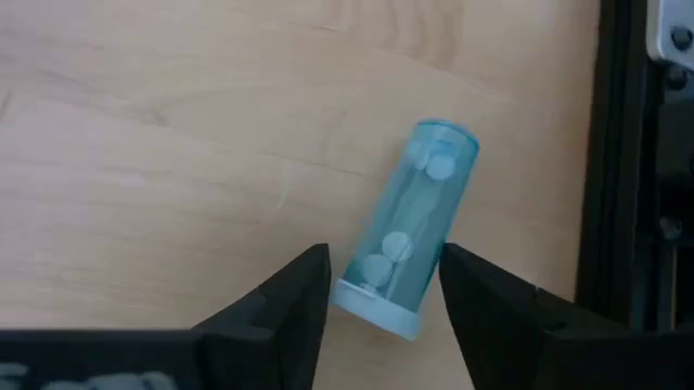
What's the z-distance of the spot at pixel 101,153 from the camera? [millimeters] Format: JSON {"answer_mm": 94}
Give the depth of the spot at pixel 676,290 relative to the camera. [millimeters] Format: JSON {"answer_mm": 120}
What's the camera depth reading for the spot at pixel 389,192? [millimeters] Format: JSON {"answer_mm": 102}
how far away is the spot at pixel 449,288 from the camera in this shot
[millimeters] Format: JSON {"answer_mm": 97}
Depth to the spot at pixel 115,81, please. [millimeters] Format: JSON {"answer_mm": 97}
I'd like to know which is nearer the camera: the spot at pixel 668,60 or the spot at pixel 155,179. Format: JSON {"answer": "spot at pixel 155,179"}
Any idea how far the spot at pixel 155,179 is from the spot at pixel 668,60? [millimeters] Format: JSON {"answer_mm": 173}
